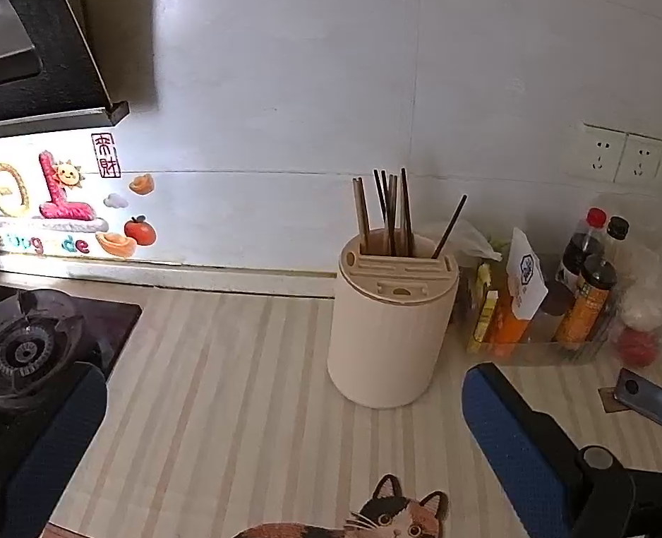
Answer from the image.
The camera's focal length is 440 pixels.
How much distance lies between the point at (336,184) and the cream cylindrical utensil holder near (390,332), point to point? 22.8 cm
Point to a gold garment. no gold garment in view
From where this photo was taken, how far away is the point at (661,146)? 51.9 cm
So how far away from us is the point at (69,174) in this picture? 57.9 cm
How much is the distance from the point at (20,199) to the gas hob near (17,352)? 27.8 cm
